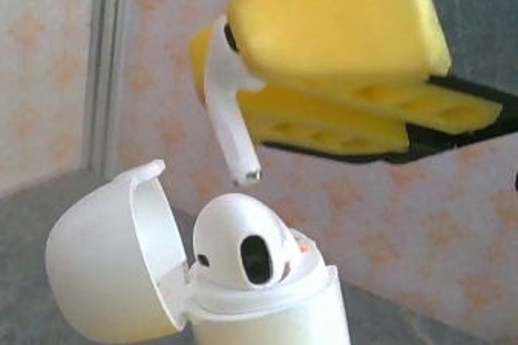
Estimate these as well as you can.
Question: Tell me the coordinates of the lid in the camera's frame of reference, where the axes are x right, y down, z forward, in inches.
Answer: (-0.7, 0.3, 2.7)

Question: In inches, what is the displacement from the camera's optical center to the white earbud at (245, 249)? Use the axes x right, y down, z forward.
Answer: (-0.2, 0.3, 2.9)

